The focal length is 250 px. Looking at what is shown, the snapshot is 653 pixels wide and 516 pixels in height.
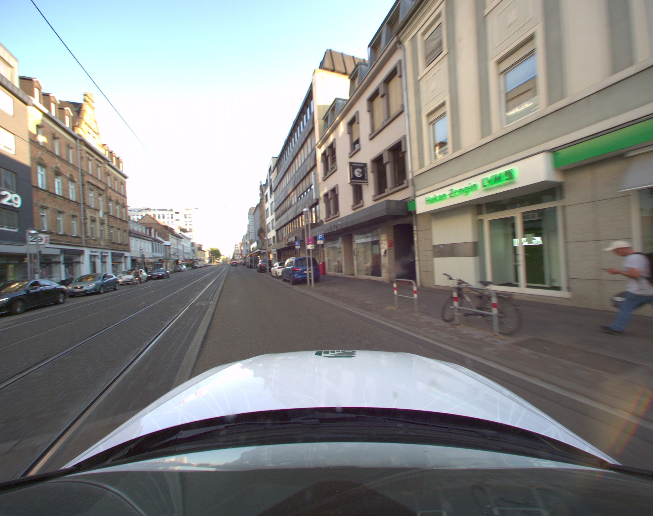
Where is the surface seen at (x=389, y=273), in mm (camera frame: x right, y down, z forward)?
(3300, 786, 12971)

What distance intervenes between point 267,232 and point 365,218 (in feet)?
148

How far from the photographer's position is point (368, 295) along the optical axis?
369 inches

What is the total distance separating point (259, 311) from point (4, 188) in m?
25.9

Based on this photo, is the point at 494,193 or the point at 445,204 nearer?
the point at 494,193

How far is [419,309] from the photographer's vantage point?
21.7ft

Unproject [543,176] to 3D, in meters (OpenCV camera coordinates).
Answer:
(5.14, -1.91, 5.75)

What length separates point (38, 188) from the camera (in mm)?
22598

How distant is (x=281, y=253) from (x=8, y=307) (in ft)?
114

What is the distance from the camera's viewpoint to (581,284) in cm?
572

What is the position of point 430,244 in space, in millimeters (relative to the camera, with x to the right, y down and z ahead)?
(4295, -546, 10109)

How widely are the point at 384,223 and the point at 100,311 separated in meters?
12.4

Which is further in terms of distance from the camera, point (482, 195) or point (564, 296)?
point (482, 195)

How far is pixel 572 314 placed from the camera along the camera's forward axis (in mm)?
5108

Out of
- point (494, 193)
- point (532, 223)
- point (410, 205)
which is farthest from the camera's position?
point (410, 205)

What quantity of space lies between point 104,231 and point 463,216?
4226cm

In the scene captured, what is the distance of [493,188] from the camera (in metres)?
6.86

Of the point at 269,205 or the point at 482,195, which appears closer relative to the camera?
the point at 482,195

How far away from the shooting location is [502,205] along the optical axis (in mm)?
9047

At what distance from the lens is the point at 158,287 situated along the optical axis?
1814 cm

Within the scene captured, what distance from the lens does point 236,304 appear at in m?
9.17

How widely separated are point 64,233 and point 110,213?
12025mm

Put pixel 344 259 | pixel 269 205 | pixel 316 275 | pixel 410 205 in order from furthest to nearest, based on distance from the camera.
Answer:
1. pixel 269 205
2. pixel 344 259
3. pixel 316 275
4. pixel 410 205
